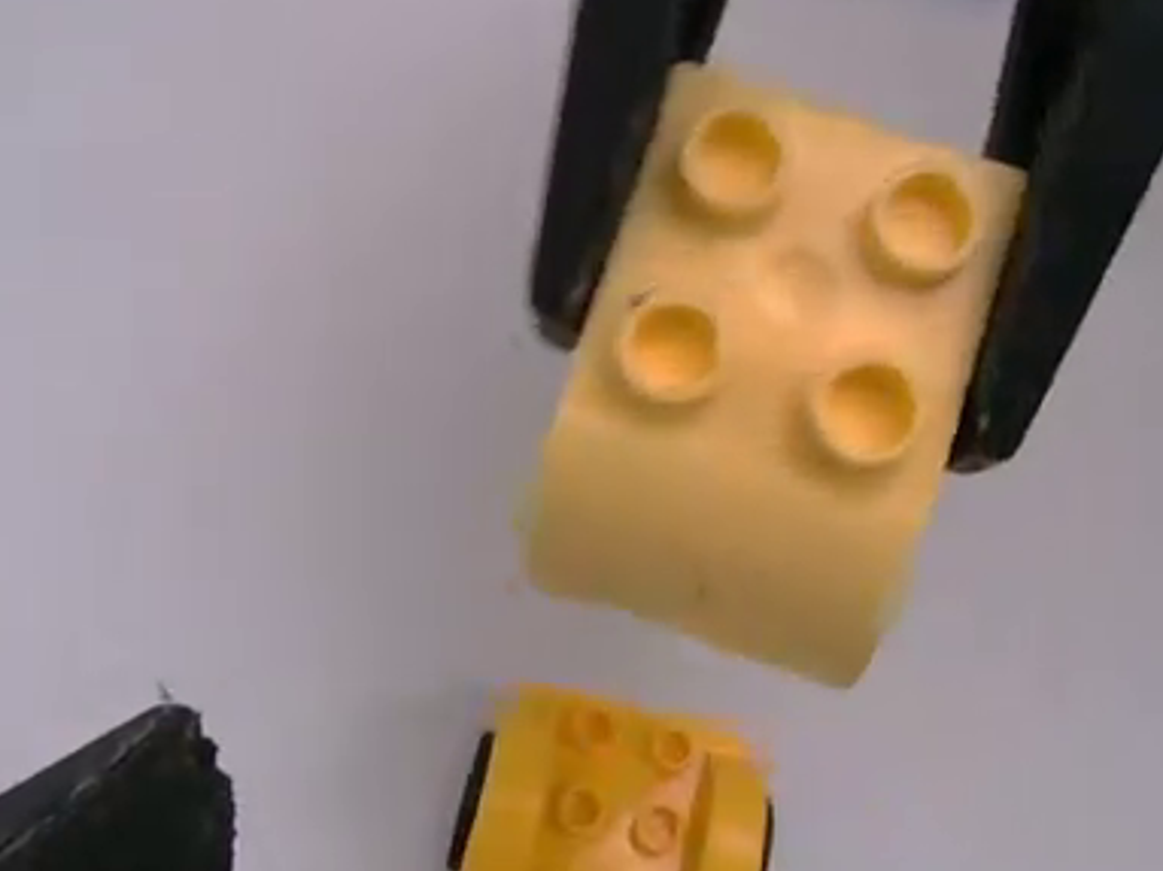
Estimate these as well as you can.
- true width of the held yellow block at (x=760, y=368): 3.0 centimeters
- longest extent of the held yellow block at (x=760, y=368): 4.6 centimeters
